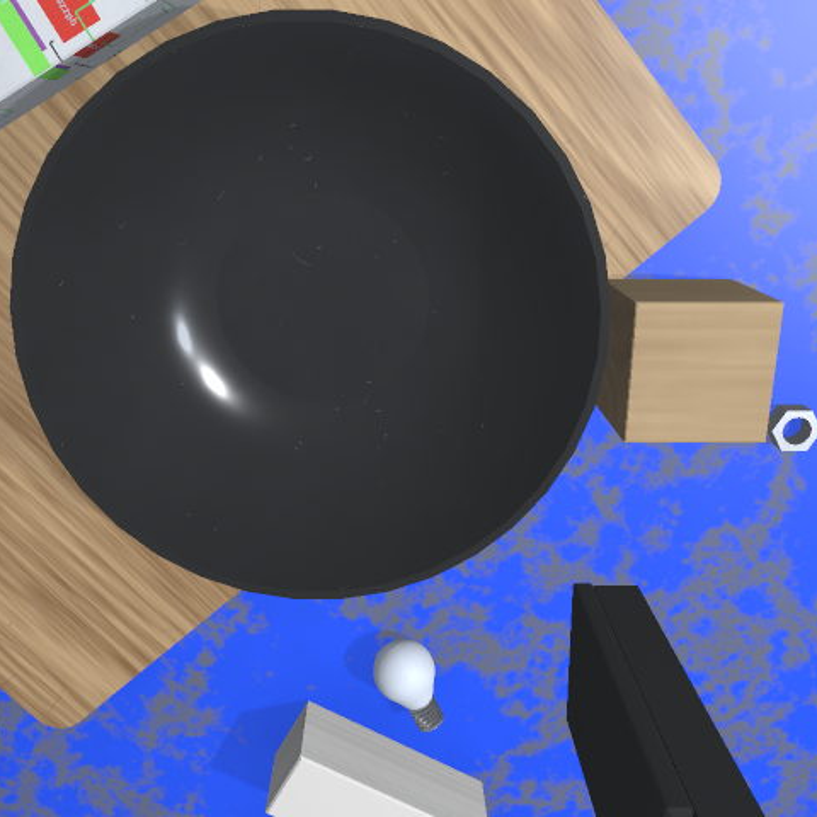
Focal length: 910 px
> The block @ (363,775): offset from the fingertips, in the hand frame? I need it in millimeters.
right: 5 millimeters, down: 176 millimeters, forward: 195 millimeters
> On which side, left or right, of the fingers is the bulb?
right
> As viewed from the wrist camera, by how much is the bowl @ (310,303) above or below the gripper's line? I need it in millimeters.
up: 7 millimeters
